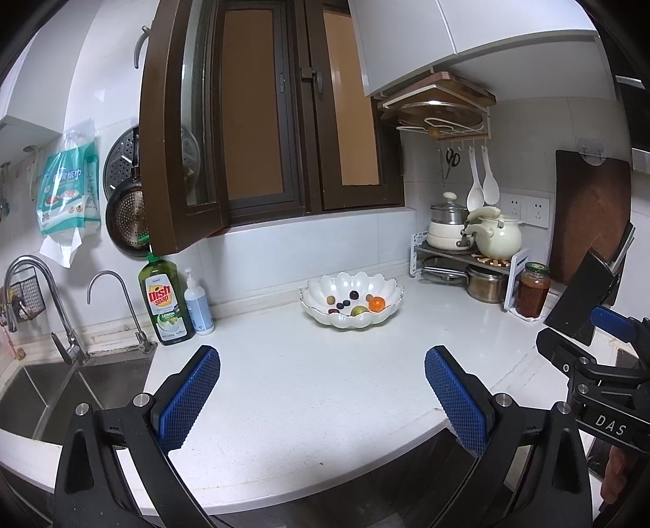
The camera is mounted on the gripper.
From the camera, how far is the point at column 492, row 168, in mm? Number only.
656

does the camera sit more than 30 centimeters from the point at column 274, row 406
Yes

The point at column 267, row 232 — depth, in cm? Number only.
71.5

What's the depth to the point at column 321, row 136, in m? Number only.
0.746

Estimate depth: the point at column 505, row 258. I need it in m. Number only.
0.600

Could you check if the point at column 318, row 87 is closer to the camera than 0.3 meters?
No

